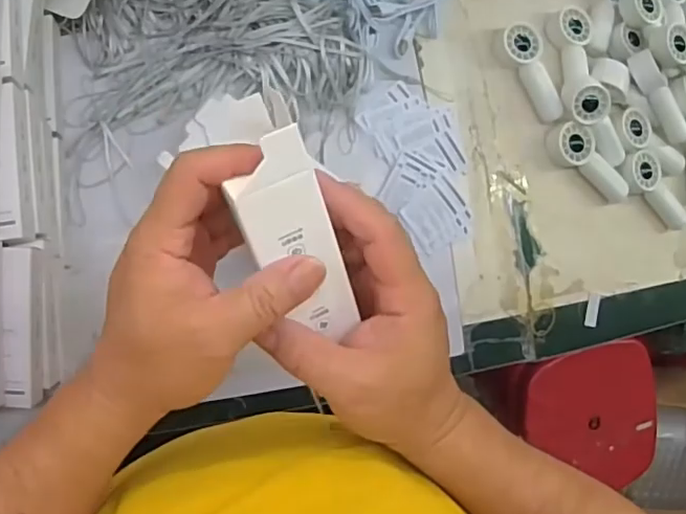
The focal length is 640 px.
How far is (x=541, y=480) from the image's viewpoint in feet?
1.111

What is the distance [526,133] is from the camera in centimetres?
66.7

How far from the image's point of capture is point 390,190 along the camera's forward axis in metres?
0.637

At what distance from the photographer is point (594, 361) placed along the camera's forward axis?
981 mm

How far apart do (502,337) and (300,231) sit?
1.391 feet

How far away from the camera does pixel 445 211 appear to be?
0.646m

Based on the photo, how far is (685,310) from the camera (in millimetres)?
732

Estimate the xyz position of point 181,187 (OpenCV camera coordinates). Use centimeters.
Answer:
(-7.3, -3.2, 28.7)

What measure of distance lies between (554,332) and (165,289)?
0.505 meters

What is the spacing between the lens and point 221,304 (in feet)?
0.938

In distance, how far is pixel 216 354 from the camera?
0.947ft

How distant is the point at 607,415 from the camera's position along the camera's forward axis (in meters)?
0.989

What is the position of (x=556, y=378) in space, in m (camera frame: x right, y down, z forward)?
(0.344, 0.188, 0.974)

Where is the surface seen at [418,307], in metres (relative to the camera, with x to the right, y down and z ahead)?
(0.038, 0.025, 0.318)

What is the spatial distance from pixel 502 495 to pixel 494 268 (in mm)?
354
